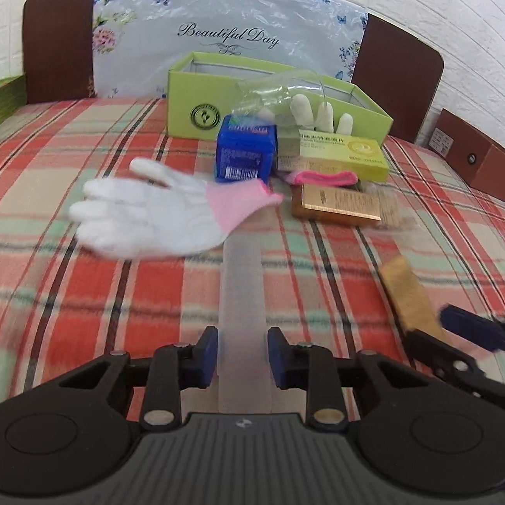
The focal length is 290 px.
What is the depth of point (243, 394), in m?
0.125
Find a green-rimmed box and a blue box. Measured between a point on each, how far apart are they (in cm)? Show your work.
Green-rimmed box: pixel (203, 81), depth ≈ 26.9 cm
Blue box: pixel (246, 144), depth ≈ 24.4 cm
Offset in the image plane ≈ 10.3 cm
Depth offset = 26.9 − 24.4 = 2.5 cm
Distance = √(offset in the image plane² + depth offset²) = √(10.3² + 2.5²) = 10.6 cm
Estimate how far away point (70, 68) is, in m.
0.369
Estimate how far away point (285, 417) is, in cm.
6.1
